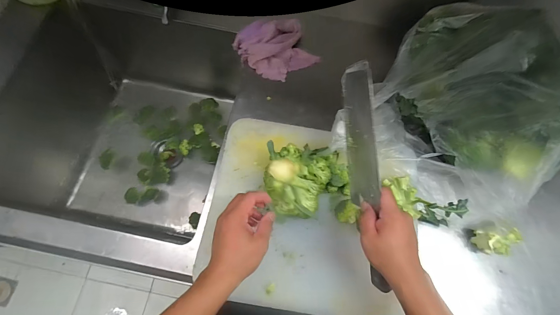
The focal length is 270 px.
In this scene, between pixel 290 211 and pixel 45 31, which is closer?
pixel 290 211

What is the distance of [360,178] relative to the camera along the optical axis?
41.0cm

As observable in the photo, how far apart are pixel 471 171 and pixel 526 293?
25.7cm

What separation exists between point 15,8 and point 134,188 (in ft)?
1.700

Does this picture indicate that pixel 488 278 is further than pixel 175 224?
No

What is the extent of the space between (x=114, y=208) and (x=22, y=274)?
89.2 cm

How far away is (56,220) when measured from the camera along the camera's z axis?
511 mm

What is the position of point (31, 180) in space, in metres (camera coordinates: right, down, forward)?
(-0.663, 0.061, 0.720)

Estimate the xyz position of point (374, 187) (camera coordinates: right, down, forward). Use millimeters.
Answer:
(134, 42, 384)

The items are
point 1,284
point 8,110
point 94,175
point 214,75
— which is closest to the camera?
point 8,110

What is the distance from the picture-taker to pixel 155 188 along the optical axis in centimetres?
83.6

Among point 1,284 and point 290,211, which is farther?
point 1,284

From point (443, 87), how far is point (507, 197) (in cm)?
20.7

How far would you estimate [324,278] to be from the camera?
468 mm

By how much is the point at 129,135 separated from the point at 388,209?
0.821 meters

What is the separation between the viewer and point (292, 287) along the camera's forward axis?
1.510 feet

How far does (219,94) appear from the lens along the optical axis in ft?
3.340

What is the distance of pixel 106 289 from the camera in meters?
1.226

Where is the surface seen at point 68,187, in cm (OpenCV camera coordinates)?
(-63.8, 9.0, 81.5)

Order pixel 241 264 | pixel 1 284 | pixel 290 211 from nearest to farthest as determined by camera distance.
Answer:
pixel 241 264
pixel 290 211
pixel 1 284

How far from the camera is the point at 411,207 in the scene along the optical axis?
0.473m

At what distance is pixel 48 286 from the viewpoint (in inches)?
50.38

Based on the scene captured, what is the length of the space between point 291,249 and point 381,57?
1.727 ft
